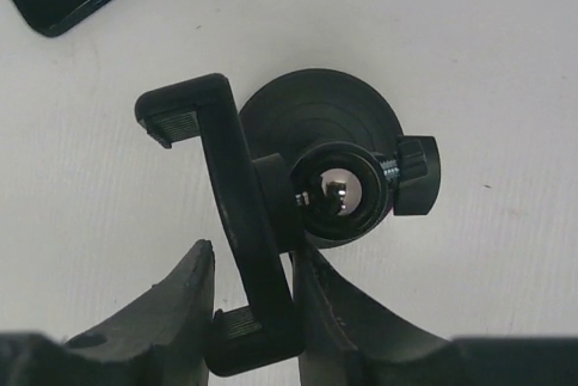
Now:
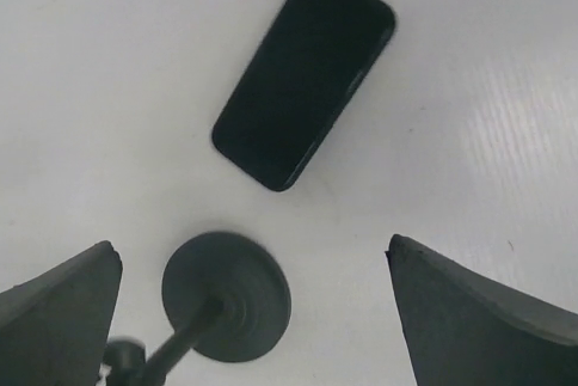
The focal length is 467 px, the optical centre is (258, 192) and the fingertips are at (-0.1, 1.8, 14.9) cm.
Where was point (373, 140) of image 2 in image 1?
[160, 23]
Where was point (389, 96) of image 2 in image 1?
out of view
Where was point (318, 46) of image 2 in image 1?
out of view
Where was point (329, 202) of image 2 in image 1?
[91, 71]
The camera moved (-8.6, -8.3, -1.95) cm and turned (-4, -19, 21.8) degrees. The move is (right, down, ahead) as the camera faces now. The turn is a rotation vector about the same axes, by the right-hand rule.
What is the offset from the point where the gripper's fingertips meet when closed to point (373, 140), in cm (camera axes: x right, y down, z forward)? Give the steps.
Match in image 1: (160, 23)
Lens distortion: small
With the camera's turn undone = (160, 23) rotated by (4, 19, -21.8) degrees = (251, 12)
Disparity in y = 12 - 140 = -128 px
Pixels from centre = 12 - 192 = -180 px
Depth = (focal length · move down - pixels from centre · move ahead) / disparity = (467 · (-8.3) - (-180) · (-1.95)) / (-128) = (-3876.1 - 351) / (-128) = -4227.1 / (-128) = 33.0 cm
Right of the camera = (x - centre x) · depth / focal length = (373 - 258) · 33.0 / 467 = 8.1 cm
Down from the camera = (y - centre y) · depth / focal length = (140 - 192) · 33.0 / 467 = -3.7 cm
From the fingertips = (right, down, depth) - fingertips = (8.1, -3.7, 33.0) - (-0.1, 1.8, 14.9) = (8.2, -5.5, 18.1) cm
Between the fingers? no
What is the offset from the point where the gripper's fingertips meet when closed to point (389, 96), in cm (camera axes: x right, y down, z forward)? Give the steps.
Match in image 1: out of view, so can't triangulate
Depth by eye ≈ 31.8 cm
Right of the camera = (x - centre x) · depth / focal length = (389 - 258) · 31.8 / 467 = 8.9 cm
Down from the camera = (y - centre y) · depth / focal length = (96 - 192) · 31.8 / 467 = -6.5 cm
From the fingertips = (right, down, depth) - fingertips = (8.9, -6.5, 31.8) - (-0.1, 1.8, 14.9) = (9.0, -8.3, 16.9) cm
Between the fingers? no
